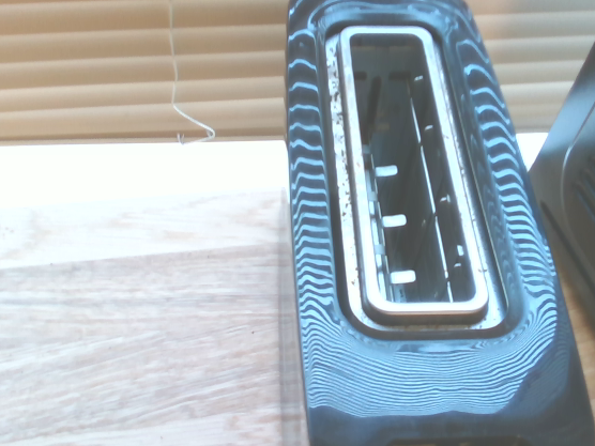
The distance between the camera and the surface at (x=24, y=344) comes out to 335 millimeters.
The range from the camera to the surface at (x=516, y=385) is 178 millimeters.
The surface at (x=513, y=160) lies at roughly 229 millimeters from the camera.
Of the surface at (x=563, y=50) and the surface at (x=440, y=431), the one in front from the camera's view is the surface at (x=440, y=431).
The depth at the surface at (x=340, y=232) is 208 millimeters.
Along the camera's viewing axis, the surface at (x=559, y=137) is 349 millimeters out.
